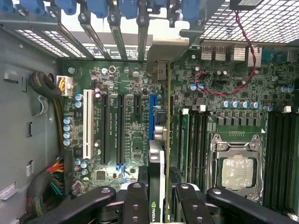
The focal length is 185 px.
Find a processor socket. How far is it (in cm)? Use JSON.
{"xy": [237, 170], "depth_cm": 24.6}
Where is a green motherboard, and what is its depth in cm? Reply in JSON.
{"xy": [132, 154], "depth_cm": 24.3}
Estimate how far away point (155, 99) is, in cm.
23.6
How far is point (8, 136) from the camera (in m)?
0.150
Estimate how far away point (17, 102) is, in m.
0.160
